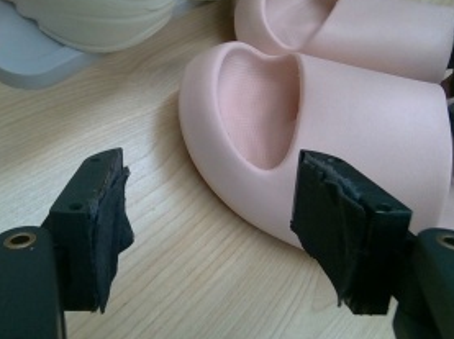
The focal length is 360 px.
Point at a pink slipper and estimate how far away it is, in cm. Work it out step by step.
Position in the image: (369, 30)
Opposite edges: (236, 6), (451, 43)
Apparent size = sqrt((451 - 236)^2 + (43 - 6)^2) = 218 px
Physical size: about 13.7 cm
Depth = focal length * physical size / apparent size = 360 * 13.7 / 218 = 22.6 cm
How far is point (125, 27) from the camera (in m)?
0.187
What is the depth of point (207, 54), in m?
0.204
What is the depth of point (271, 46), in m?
0.242
